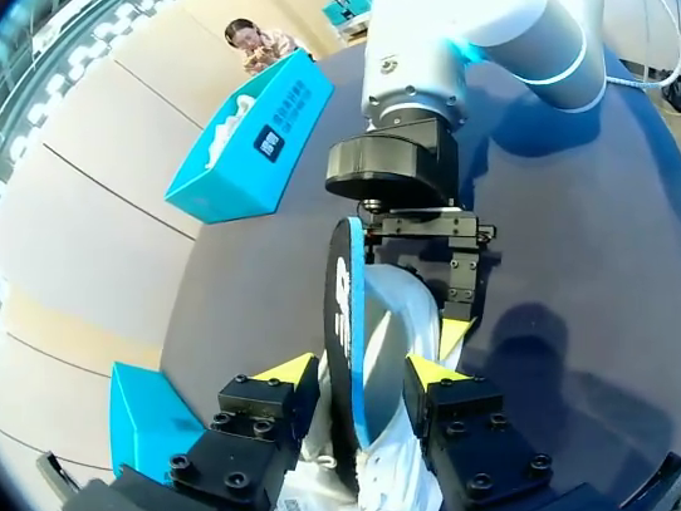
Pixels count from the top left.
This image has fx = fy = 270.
Query: Tell me if point [496, 399] is beyond 5 cm from the camera.
Result: Yes.
Query: I'm trying to figure out if point [229, 78] or point [576, 167] is closer to the camera. Which?
Result: Point [576, 167].
Query: How much farther than point [476, 234] is point [297, 129] from the camera, in cm?
Result: 31.8 cm.
Query: So how far away from us is point [341, 123] in this picture, in cm?
Result: 46.2 cm.
Query: What's the distance between point [229, 78] and point [454, 39], in cm?
Result: 234.5 cm.
Query: Would you say point [454, 39] lies more than 8 cm from where the camera is?
Result: Yes.
